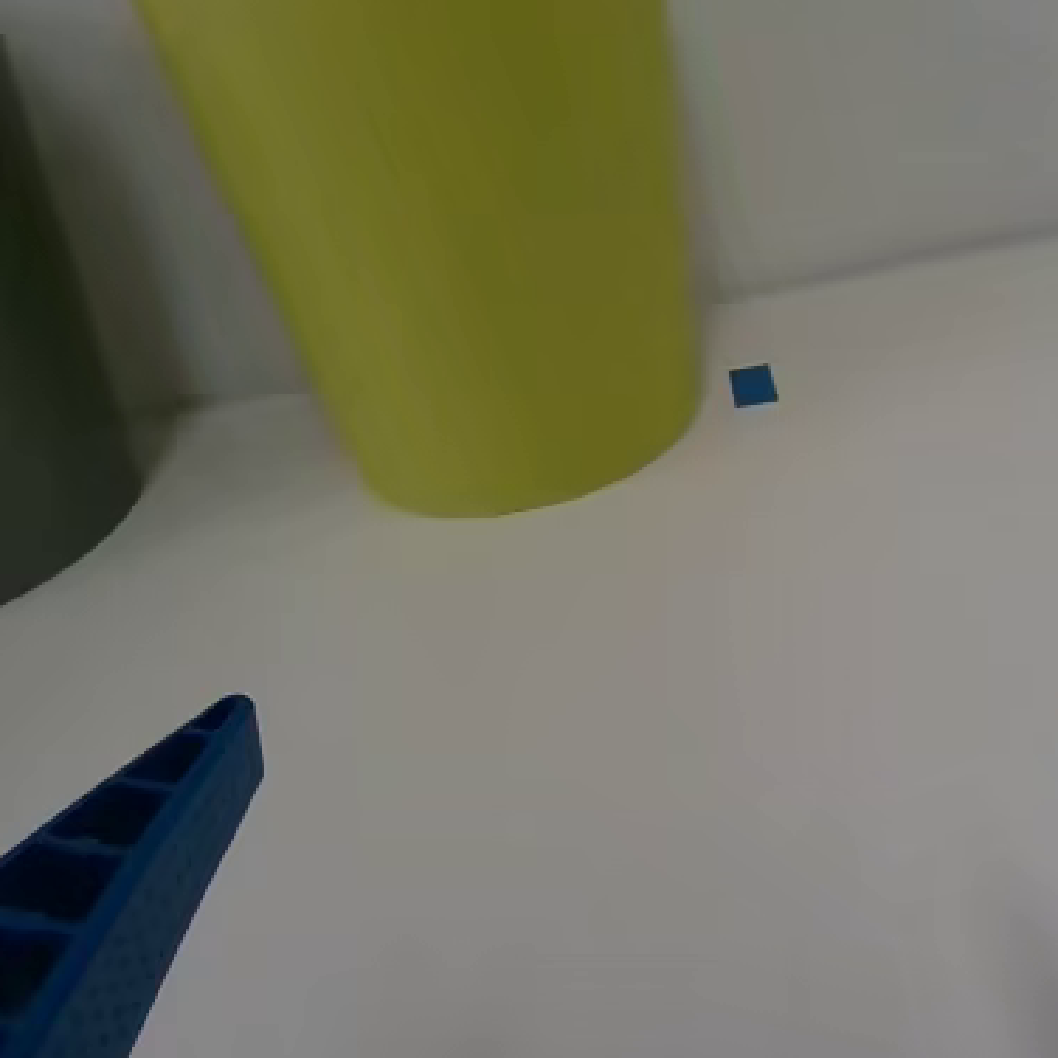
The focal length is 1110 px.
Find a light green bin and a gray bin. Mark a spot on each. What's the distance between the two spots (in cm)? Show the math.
Light green bin: pixel (460, 181), depth ≈ 36.7 cm
Gray bin: pixel (40, 395), depth ≈ 44.1 cm
Offset in the image plane ≈ 19.7 cm
Depth offset = 44.1 - 36.7 = 7.4 cm
Total distance = √(offset in the image plane² + depth offset²) = √(19.7² + 7.4²) = 21.0 cm
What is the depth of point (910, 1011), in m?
0.226
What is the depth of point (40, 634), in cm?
41.6
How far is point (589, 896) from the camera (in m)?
0.266
